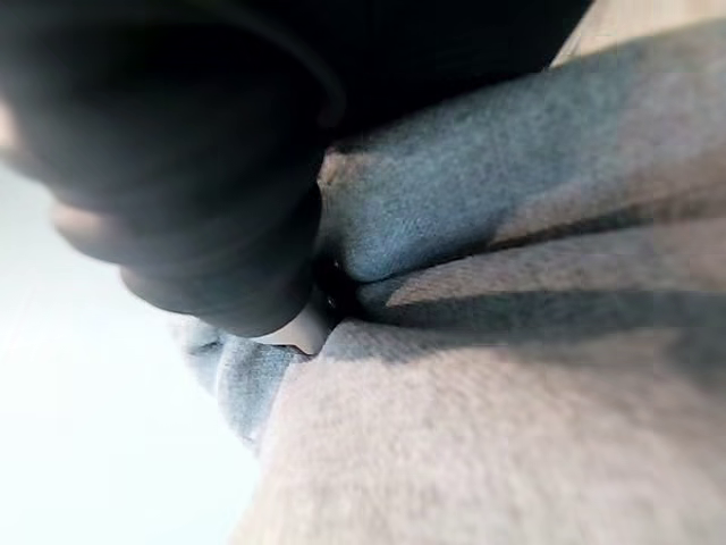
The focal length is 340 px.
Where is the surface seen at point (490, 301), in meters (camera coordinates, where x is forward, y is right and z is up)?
(0.074, 0.029, -0.003)

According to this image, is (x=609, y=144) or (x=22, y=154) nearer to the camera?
(x=22, y=154)

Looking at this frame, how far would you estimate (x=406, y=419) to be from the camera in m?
0.069

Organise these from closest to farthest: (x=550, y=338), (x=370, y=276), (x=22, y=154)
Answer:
1. (x=22, y=154)
2. (x=550, y=338)
3. (x=370, y=276)

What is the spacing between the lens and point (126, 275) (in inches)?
2.44

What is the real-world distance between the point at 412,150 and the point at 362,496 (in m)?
0.069

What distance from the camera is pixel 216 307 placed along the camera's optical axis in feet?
0.233

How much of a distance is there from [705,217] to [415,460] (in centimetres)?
7.1

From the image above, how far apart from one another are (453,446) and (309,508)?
1.33 inches

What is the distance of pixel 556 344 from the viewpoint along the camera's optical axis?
0.061m

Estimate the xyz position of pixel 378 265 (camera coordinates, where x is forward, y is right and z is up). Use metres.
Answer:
(0.079, 0.006, 0.005)

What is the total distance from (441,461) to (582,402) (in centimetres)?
2.5

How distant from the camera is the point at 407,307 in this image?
3.17 inches

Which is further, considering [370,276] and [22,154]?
[370,276]

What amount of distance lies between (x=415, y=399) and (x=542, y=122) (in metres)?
0.061

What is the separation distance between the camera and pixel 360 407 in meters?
0.079

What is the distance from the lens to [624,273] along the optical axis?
61 mm

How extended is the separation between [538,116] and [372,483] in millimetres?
78

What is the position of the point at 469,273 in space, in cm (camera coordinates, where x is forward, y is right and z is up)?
(7.6, 2.6, 0.3)

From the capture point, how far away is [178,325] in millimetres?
134

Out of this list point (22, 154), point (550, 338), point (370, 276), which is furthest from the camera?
point (370, 276)

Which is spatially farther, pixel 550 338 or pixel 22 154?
pixel 550 338

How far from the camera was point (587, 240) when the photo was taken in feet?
0.229
